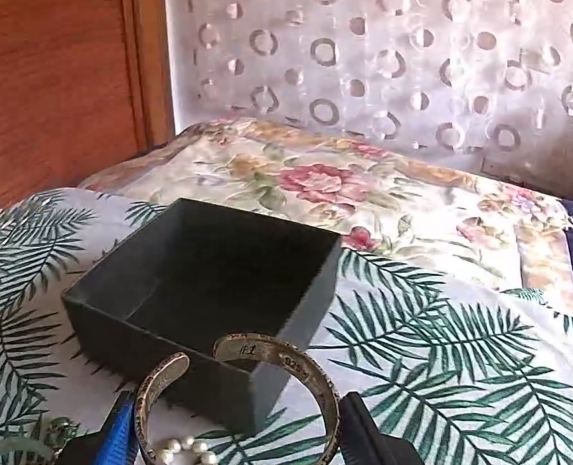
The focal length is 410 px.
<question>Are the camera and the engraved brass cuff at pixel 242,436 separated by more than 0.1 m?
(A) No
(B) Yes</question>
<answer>(B) Yes</answer>
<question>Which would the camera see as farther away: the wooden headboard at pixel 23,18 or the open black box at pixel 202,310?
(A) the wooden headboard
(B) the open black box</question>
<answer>(A) the wooden headboard</answer>
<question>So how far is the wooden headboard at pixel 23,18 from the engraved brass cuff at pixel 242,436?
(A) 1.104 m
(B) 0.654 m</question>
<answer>(A) 1.104 m</answer>
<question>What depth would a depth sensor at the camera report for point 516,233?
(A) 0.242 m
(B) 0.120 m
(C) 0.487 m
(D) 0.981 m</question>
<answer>(D) 0.981 m</answer>
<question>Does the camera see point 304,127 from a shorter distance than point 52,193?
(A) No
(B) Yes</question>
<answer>(A) No</answer>
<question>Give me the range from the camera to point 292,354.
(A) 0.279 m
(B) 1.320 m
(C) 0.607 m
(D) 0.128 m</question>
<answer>(D) 0.128 m</answer>
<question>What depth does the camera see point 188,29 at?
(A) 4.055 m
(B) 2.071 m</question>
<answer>(B) 2.071 m</answer>
